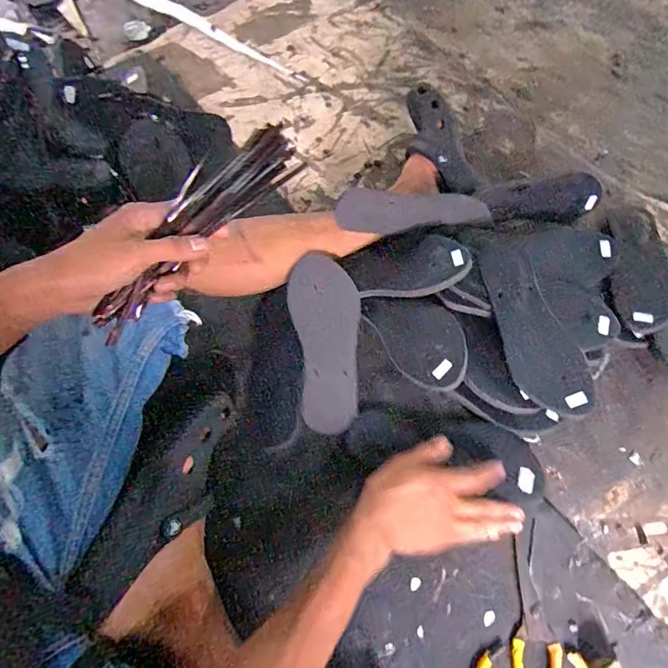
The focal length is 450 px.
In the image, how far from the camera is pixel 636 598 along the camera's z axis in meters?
0.476

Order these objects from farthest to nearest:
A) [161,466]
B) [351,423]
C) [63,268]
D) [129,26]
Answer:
[129,26]
[351,423]
[161,466]
[63,268]

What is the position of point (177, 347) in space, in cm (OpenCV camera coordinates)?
(-18.0, 1.6, 55.1)

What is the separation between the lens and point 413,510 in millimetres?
480

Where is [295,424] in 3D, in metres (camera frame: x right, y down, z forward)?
(-0.046, 0.114, 0.577)

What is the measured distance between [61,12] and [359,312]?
3.114 feet

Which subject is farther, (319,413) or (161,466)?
(319,413)

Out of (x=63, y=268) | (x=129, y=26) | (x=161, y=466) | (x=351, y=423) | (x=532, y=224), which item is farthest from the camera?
(x=129, y=26)

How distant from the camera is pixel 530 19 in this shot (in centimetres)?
102.7

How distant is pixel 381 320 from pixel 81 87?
55.7 centimetres

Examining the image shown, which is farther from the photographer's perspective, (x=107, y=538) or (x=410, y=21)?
(x=410, y=21)

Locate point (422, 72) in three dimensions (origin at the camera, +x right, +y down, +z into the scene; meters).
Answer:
(0.181, -0.525, 0.885)

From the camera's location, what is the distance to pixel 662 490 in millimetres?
530

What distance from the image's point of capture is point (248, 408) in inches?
22.28

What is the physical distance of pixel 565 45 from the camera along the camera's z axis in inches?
39.39

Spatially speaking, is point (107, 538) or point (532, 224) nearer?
point (107, 538)

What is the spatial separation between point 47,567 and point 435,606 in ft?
1.263

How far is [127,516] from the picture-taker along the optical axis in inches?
19.01

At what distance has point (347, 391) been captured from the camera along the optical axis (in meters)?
0.597

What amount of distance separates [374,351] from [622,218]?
18.75 inches

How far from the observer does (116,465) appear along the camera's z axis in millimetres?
494

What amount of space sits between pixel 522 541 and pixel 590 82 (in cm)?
97.6

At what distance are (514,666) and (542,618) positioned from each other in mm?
56
